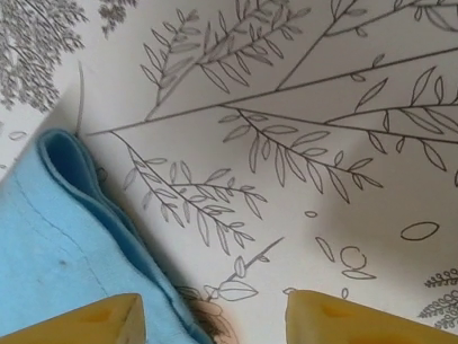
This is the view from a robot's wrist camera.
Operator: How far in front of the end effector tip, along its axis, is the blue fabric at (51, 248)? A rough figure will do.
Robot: 5 cm.
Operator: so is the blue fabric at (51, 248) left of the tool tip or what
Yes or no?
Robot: Yes.
